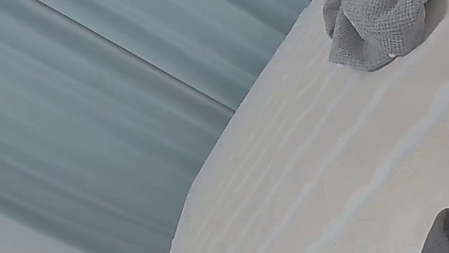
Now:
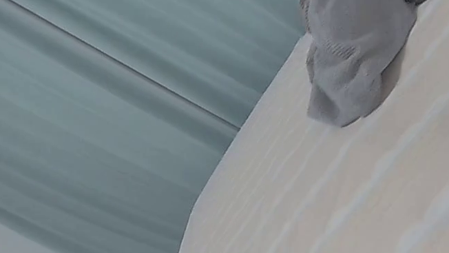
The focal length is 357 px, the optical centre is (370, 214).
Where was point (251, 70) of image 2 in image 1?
[248, 53]
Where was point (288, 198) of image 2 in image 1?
[306, 158]
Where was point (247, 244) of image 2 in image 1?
[254, 215]
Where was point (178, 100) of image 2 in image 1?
[174, 77]
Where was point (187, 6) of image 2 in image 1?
out of view
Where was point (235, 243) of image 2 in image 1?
[238, 216]
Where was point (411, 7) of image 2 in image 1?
out of view
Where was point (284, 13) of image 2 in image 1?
out of view
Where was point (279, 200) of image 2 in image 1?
[293, 161]
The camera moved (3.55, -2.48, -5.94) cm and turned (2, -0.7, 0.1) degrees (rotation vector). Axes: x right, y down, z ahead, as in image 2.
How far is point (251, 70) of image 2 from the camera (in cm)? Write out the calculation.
Match in image 1: (248, 53)
Lens distortion: too large to triangulate
Depth ~ 146.4 cm
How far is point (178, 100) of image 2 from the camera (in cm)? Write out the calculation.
Match in image 1: (174, 77)
Lens distortion: too large to triangulate
Depth ~ 150.3 cm
